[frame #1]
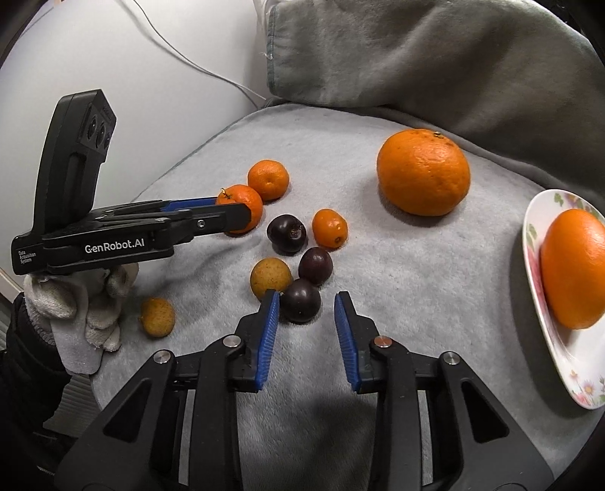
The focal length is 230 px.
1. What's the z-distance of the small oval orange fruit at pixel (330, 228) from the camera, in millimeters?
151
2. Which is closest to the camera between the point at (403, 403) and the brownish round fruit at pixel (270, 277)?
point at (403, 403)
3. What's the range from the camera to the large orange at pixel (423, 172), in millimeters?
127
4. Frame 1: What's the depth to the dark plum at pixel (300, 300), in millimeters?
123
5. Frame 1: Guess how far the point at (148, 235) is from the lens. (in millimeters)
93
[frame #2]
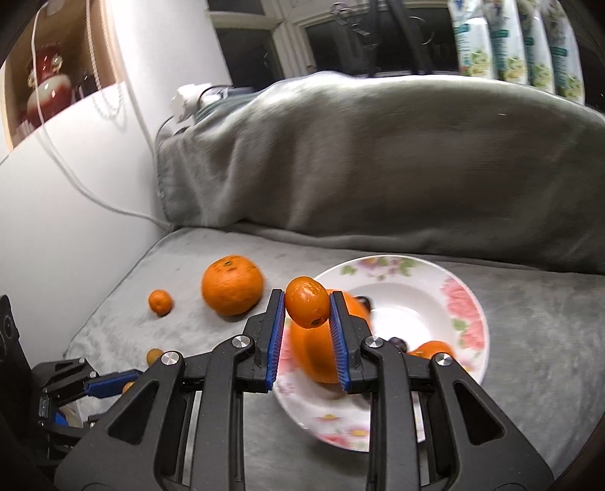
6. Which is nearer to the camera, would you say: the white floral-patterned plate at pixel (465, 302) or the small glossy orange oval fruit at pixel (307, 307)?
small glossy orange oval fruit
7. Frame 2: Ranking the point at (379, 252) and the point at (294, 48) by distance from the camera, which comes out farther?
point at (294, 48)
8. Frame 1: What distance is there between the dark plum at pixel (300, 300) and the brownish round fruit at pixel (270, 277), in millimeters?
23
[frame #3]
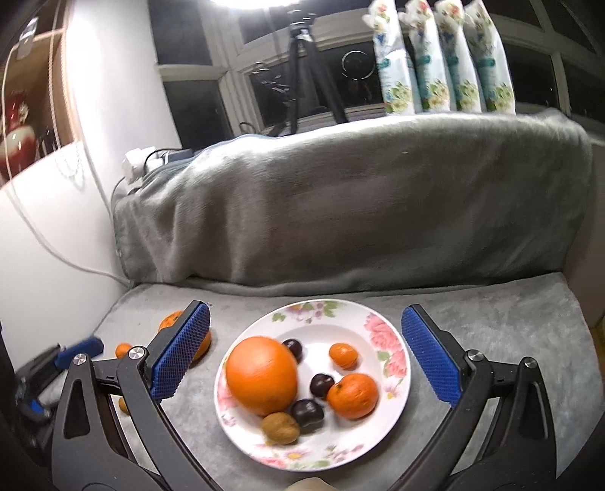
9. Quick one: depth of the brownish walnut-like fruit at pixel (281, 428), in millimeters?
132
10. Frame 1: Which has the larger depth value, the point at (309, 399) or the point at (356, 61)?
point at (356, 61)
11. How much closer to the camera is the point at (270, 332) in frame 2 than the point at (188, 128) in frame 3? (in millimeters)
662
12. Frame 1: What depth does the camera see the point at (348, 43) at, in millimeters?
213
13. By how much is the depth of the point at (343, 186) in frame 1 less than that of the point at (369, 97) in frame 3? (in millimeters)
750
